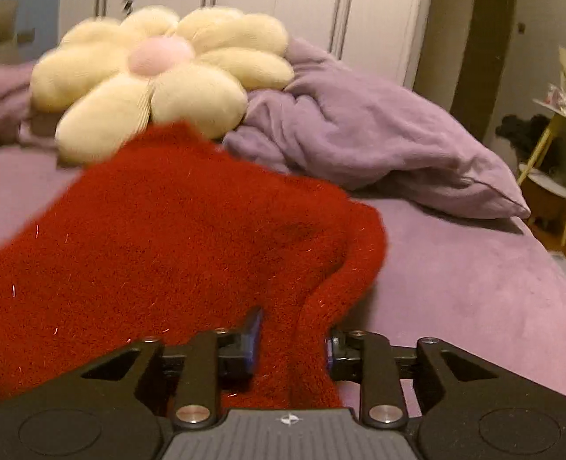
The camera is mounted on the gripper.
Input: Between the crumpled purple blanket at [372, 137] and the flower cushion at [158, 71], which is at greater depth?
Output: the flower cushion
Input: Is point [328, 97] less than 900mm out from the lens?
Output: yes
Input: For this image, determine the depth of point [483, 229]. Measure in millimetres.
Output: 362mm
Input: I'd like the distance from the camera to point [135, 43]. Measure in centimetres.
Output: 54.8cm
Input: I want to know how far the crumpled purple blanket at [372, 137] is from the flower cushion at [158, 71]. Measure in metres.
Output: 0.405m
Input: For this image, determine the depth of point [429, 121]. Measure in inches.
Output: 15.3in
